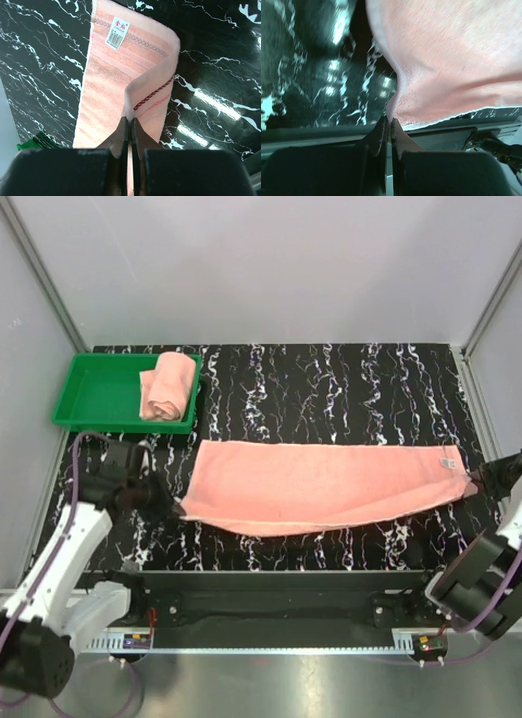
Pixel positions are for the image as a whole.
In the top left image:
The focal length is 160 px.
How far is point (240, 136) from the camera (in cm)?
23.4
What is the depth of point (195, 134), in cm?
27.3
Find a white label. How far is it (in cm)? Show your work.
Position in the image: (118, 30)
Opposite edges: (112, 47), (122, 19)
Span in the image = sqrt((122 - 112)^2 + (47 - 19)^2) = 30 px
Real span ≈ 4.7 cm
Depth = focal length * real span / span in the image = 160 * 4.7 / 30 = 25.1 cm
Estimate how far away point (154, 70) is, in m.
0.19
